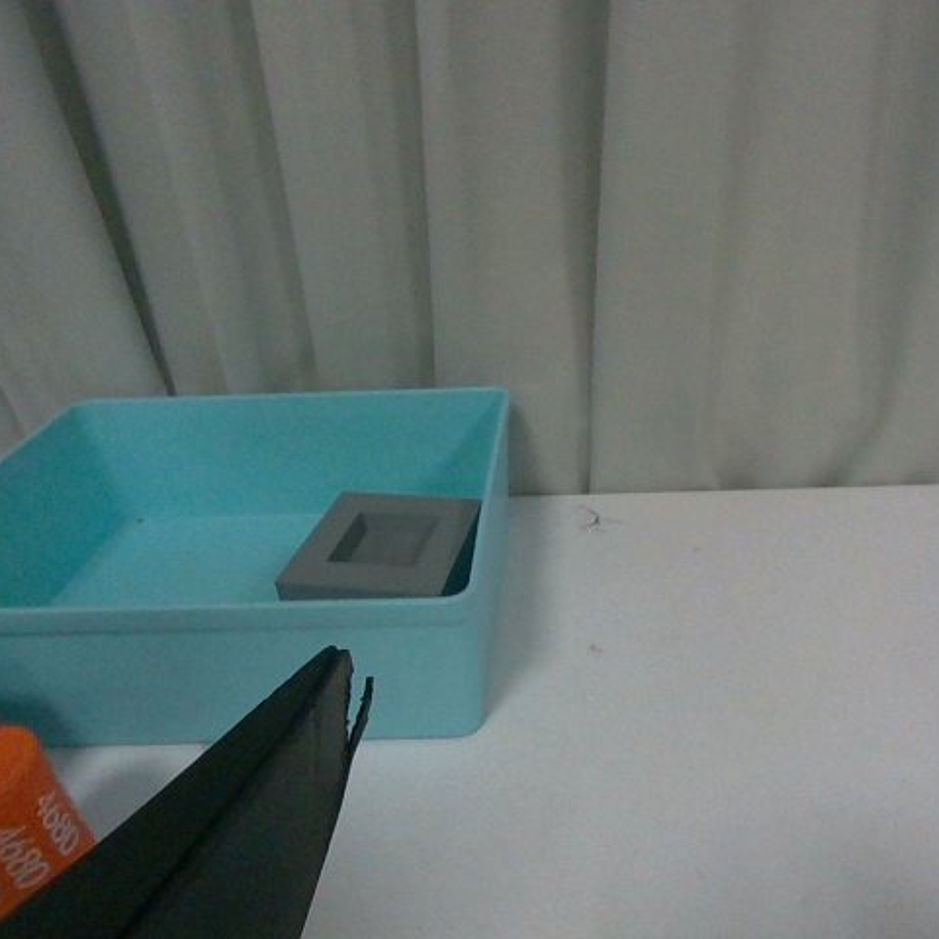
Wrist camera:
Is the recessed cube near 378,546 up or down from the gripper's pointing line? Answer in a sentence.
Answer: In the gripper's frame, the vertical direction toward the recessed cube near 378,546 is down.
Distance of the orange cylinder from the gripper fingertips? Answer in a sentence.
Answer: The orange cylinder is located 32.9 centimeters from the end effector's fingertips.
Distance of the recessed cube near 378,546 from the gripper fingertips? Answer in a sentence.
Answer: The recessed cube near 378,546 is located 37.2 centimeters from the end effector's fingertips.
